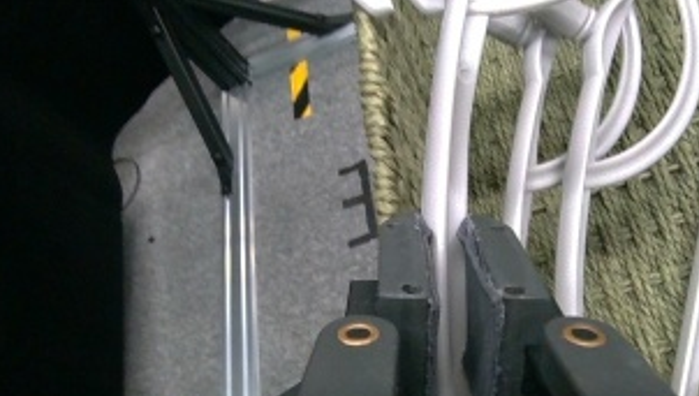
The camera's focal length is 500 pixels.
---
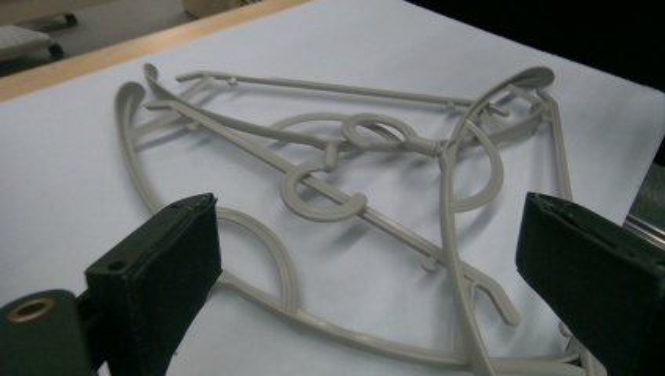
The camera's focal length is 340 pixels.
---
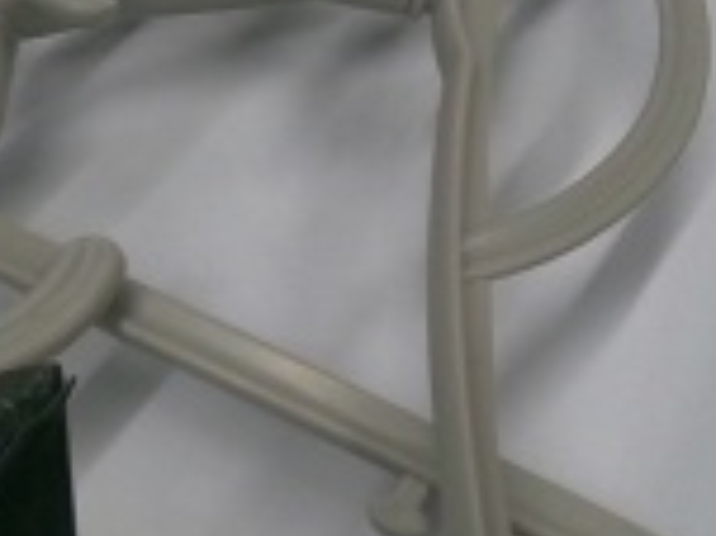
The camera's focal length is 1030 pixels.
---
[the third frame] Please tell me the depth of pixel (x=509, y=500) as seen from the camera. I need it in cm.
It's roughly 16.3 cm from the lens.

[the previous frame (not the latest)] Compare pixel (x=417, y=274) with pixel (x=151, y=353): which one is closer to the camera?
The closer one is pixel (x=151, y=353).

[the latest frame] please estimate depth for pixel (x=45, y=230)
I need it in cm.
About 20.3 cm from the camera.

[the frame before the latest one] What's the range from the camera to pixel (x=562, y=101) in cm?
38.3 cm, roughly.

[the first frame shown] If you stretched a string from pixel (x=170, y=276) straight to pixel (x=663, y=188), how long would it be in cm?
approx 113.5 cm

